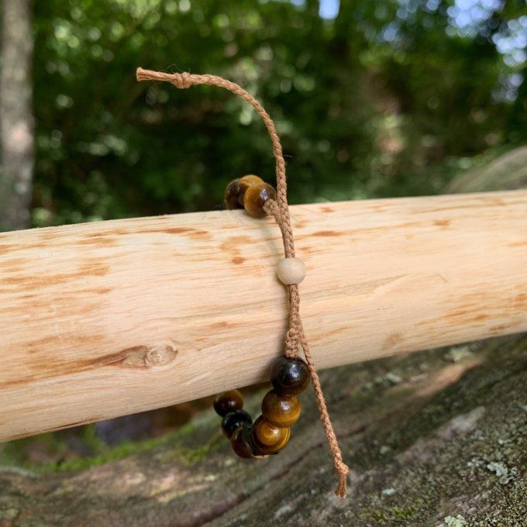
Please tell me the depth of the tiger's eye bead at (280, 408) as seen from the camera. Roughly is fine. Answer: 8 inches.
Please report the distance between the lens and the black bead at (290, 376). Roughly is fine. Answer: About 7 inches from the camera.
What's the range from the camera to point (180, 308)? Roughly is fine. Answer: The camera is 7 inches from point (180, 308).
Point (137, 301) is how far from the camera? Roughly is fine. Answer: I'd say 7 inches.
I'd like the distance from the camera to point (161, 361). Roughly is fine. Answer: 7 inches from the camera.
Guess how far point (320, 248) is from the lens. Roughly is fine. Answer: About 8 inches from the camera.
